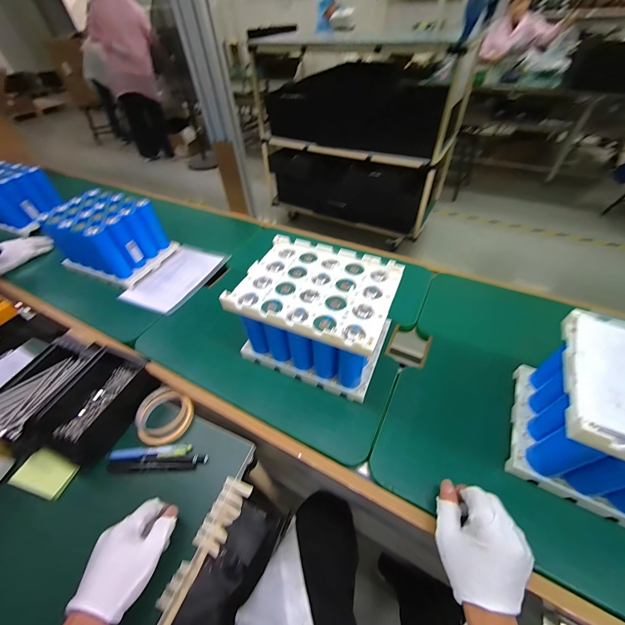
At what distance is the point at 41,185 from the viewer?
87.7cm

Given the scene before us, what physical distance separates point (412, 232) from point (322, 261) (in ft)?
5.566

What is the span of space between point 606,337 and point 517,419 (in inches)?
6.35

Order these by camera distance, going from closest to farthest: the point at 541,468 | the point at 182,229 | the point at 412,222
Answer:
the point at 541,468, the point at 182,229, the point at 412,222

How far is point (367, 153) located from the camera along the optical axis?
1.748 metres

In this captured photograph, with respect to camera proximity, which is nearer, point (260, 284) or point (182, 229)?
point (260, 284)

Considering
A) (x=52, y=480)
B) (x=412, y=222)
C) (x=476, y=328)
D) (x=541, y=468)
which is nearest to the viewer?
(x=541, y=468)

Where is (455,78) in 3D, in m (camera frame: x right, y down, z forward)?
(0.697, -1.139, 1.371)

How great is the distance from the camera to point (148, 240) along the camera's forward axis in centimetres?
71.0

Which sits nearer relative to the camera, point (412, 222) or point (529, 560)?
point (529, 560)

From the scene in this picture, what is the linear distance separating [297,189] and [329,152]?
0.447 meters

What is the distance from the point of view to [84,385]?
50.7 centimetres

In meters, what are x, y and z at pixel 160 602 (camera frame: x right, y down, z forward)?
(-0.188, 0.359, 0.349)

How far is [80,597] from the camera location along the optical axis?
0.298 meters

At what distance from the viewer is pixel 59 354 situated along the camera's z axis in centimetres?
55.1

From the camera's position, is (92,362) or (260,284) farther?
(92,362)

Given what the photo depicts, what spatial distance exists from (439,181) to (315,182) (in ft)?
3.175

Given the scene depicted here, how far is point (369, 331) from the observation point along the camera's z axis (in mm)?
381

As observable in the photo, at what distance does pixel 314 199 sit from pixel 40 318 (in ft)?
6.058

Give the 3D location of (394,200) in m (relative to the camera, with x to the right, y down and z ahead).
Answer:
(0.551, -0.751, 1.889)

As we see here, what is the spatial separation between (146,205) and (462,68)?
1.635 meters

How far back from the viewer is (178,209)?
2.714 ft

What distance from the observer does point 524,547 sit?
0.298m
